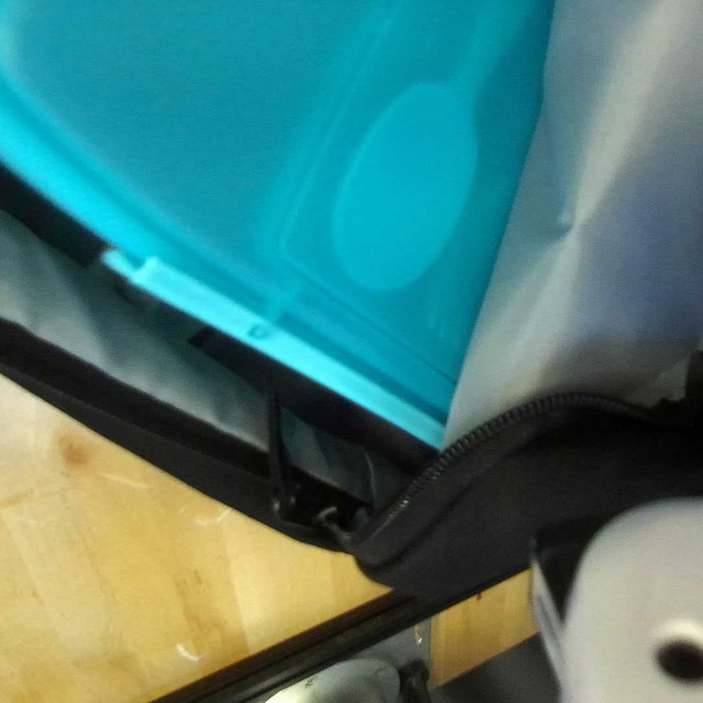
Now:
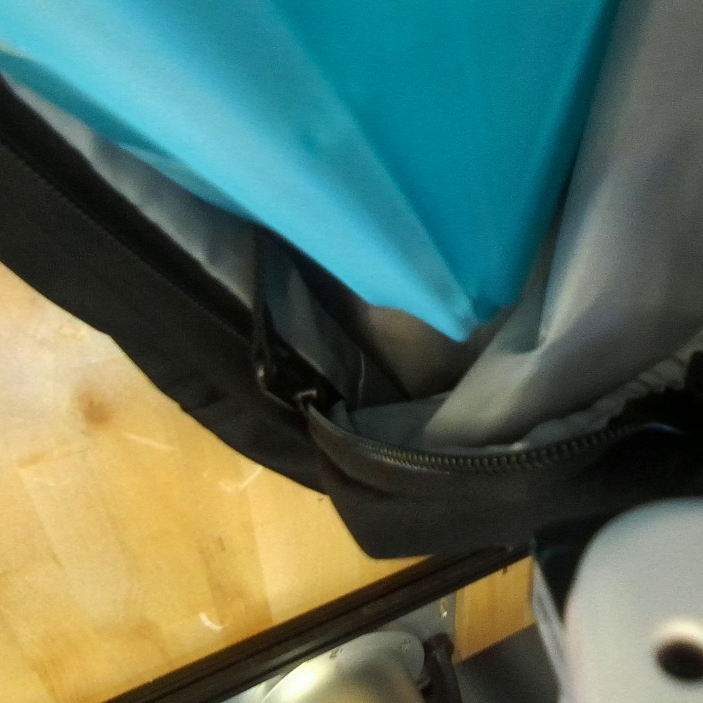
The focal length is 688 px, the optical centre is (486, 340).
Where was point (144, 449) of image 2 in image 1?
[121, 487]
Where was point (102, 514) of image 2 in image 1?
[81, 551]
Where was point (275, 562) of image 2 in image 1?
[250, 593]
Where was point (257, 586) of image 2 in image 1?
[233, 617]
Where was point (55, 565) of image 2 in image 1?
[35, 600]
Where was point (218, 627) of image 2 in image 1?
[195, 658]
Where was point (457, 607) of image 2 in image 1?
[432, 633]
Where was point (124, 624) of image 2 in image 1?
[102, 657]
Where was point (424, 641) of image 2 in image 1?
[400, 668]
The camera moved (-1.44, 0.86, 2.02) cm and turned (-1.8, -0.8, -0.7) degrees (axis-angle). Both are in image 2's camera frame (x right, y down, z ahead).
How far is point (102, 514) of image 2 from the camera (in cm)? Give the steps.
Match in image 1: (81, 551)
Lens distortion: small
With the camera's turn undone = (81, 551) rotated by (1.8, 0.8, 0.7) degrees = (95, 521)
Disparity in x = 95 - 102 = -7 px, too small to triangulate
Depth by eye ≈ 31.3 cm
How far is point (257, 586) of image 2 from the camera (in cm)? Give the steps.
Match in image 1: (233, 617)
Lens distortion: small
With the camera's turn undone = (233, 617) rotated by (1.8, 0.8, 0.7) degrees = (244, 588)
Disparity in x = 244 - 257 = -13 px
Pixels from centre = 244 - 486 = -242 px
Depth = (focal length * move right - pixels from centre * move ahead) / disparity = (688 * (-1.44) - (-242) * 2.02) / (-13) = (-990.72 - (-488.84)) / (-13) = -501.88 / (-13) = 38.6 cm
